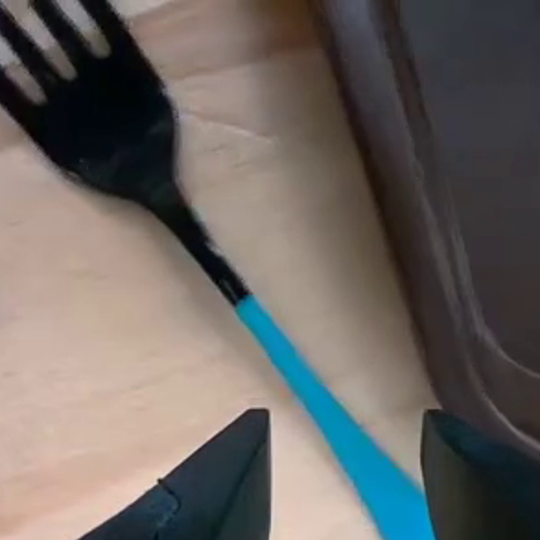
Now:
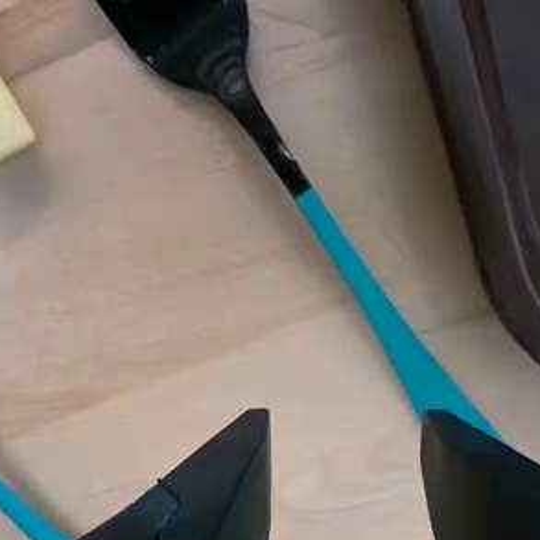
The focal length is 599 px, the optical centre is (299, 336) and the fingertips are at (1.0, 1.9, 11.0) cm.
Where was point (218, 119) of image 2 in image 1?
[146, 226]
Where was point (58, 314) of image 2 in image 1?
out of view
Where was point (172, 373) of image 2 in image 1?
[103, 488]
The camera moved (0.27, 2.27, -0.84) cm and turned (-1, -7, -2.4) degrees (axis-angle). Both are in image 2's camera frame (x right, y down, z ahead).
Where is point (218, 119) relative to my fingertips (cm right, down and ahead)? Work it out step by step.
In image 1: (146, 226)
Lens distortion: small
Corrected for the turn = (146, 226) rotated by (1, 7, 2.4) degrees = (226, 213)
Disparity in y = 213 - 119 = 94 px
Pixels from centre = 213 - 336 = -123 px
Depth = (focal length · move down - pixels from centre · move ahead) / disparity = (599 · 2.27 - (-123) · (-0.84)) / 94 = (1359.73 - 103.32) / 94 = 1256.41 / 94 = 13.4 cm
Right of the camera = (x - centre x) · depth / focal length = (218 - 299) · 13.4 / 599 = -1.8 cm
Down from the camera = (y - centre y) · depth / focal length = (119 - 336) · 13.4 / 599 = -4.9 cm
From the fingertips = (right, down, depth) - fingertips = (-1.8, -4.9, 13.4) - (1.0, 1.9, 11.0) = (-2.8, -6.8, 2.4) cm
Between the fingers? no
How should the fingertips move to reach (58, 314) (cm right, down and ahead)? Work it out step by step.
In image 1: out of view, so can't triangulate
Depth by eye ≈ 14.7 cm
Right of the camera = (x - centre x) · depth / focal length = (58 - 299) · 14.7 / 599 = -5.9 cm
Down from the camera = (y - centre y) · depth / focal length = (314 - 336) · 14.7 / 599 = -0.5 cm
From the fingertips = (right, down, depth) - fingertips = (-5.9, -0.5, 14.7) - (1.0, 1.9, 11.0) = (-6.9, -2.4, 3.7) cm
Between the fingers? no
